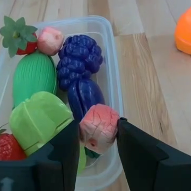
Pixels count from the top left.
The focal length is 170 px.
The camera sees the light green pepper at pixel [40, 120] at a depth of 0.127 m.
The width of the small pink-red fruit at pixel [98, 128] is 0.022 m.
